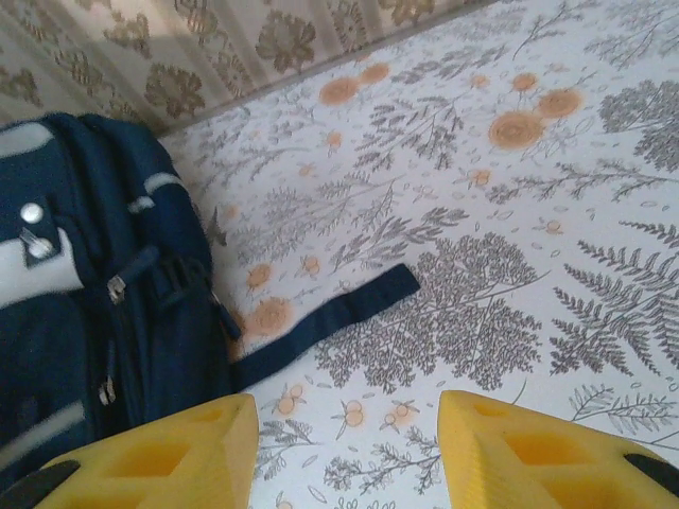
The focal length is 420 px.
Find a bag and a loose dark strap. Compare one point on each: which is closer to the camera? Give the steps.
Bag: at (97, 319), depth ≈ 25.4 cm
Loose dark strap: at (330, 319), depth ≈ 29.1 cm
Compare the depths: 25.4 < 29.1
Closer: bag
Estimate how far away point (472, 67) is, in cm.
37.9
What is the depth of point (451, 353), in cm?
25.9
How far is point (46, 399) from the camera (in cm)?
22.1
